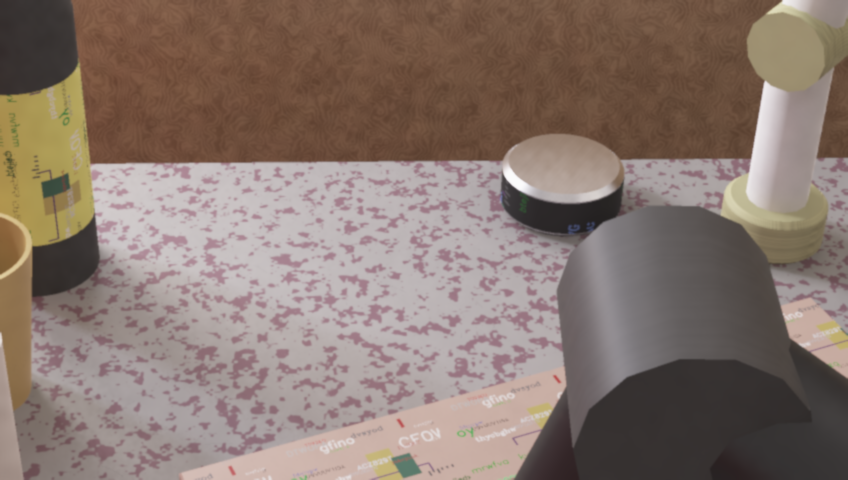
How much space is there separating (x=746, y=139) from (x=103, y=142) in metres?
0.544

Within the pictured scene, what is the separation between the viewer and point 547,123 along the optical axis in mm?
1392

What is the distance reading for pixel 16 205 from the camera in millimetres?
1023

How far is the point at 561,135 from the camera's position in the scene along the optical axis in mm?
1176

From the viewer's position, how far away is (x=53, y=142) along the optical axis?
100.7 centimetres

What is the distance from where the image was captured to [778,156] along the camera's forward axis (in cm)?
108.0

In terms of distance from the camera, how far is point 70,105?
1007 mm

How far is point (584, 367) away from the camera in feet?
1.299

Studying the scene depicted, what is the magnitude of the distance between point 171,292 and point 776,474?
73.0cm

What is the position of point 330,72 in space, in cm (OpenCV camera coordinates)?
(-7.6, -13.7, 135.2)

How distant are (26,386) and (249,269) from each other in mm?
180

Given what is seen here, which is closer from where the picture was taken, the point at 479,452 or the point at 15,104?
the point at 479,452

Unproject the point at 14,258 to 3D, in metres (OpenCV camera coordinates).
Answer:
(-0.238, 0.011, 0.962)

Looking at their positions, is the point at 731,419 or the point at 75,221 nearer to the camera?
the point at 731,419

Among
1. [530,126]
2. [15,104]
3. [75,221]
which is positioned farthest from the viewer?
[530,126]

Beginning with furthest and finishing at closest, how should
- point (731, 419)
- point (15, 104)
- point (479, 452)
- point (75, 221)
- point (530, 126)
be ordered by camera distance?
point (530, 126), point (75, 221), point (15, 104), point (479, 452), point (731, 419)

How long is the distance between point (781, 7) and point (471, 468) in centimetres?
46.7

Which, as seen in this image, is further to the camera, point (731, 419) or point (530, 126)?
point (530, 126)

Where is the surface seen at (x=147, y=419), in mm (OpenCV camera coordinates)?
(-163, 106, 972)

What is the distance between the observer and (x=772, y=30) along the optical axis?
1.028 meters

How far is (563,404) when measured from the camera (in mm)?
425

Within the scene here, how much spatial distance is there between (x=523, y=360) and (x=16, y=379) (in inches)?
12.03

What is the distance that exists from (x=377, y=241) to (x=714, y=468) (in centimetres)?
74.0
